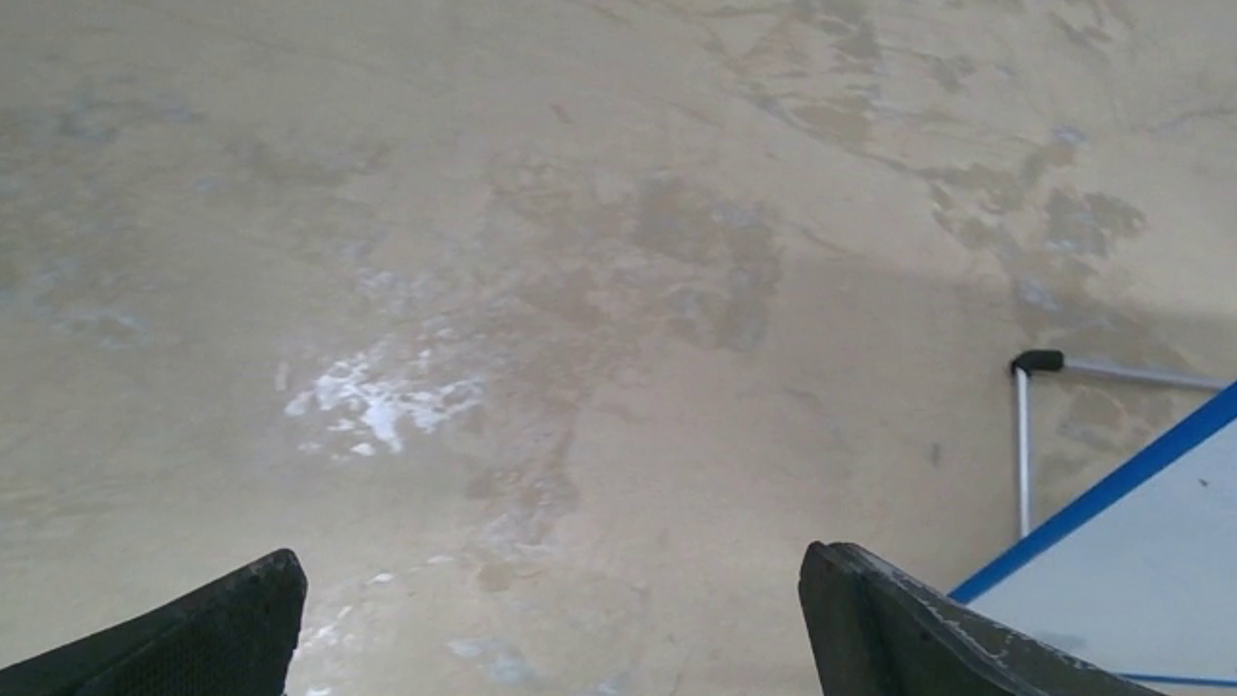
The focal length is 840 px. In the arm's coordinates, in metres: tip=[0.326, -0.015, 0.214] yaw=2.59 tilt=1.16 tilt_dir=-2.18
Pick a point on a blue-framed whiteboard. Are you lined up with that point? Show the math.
Blue-framed whiteboard: at (1224, 572)
Going straight down, the gripper lands at: (513, 632)
Gap right in the picture ~ 0.218 m
Gap up in the picture ~ 0.013 m
Picture right, in the arm's axes = (cos(yaw), sin(yaw)) = (cos(2.59), sin(2.59)) = (-0.852, 0.524)
Picture up, in the arm's axes = (-sin(yaw), cos(yaw)) = (-0.524, -0.852)
Move = gap right * picture right + gap up * picture up = 0.218 * (-0.852, 0.524) + 0.013 * (-0.524, -0.852) = (-0.193, 0.103) m
Target = tip + move = (0.326, -0.015) + (-0.193, 0.103) = (0.133, 0.088) m
Distance to move = sqrt((-0.193)**2 + 0.103**2) = 0.219 m
Lined up (within 0.02 m)? 0.219 >= 0.02, so no
